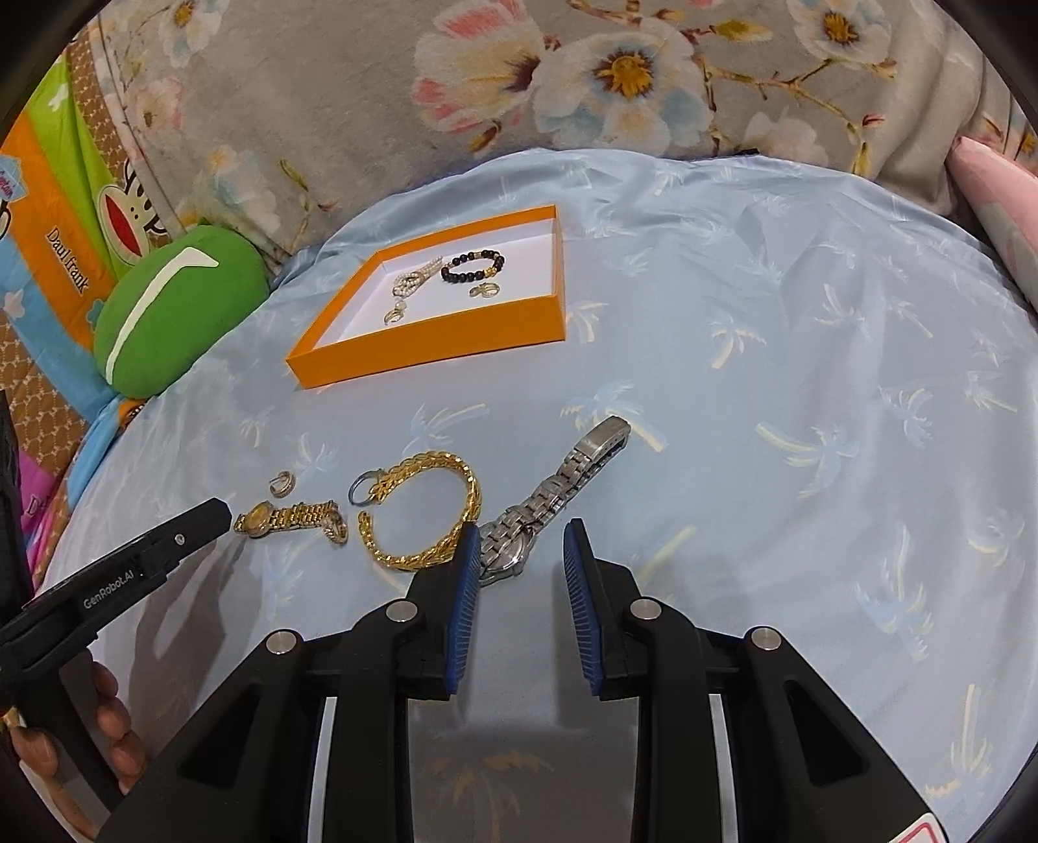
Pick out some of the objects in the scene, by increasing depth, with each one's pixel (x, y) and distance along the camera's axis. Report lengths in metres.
- silver wristwatch: [508, 541], 0.147 m
- ring: [334, 527], 0.174 m
- gold wristwatch: [264, 519], 0.187 m
- ring: [283, 484], 0.210 m
- orange box: [349, 339], 0.248 m

